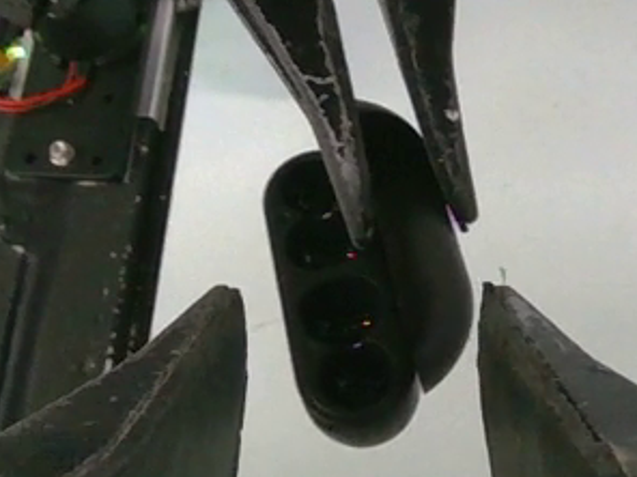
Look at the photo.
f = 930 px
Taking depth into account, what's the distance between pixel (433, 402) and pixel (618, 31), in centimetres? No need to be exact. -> 25 centimetres
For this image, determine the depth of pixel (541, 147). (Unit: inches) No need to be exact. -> 20 inches
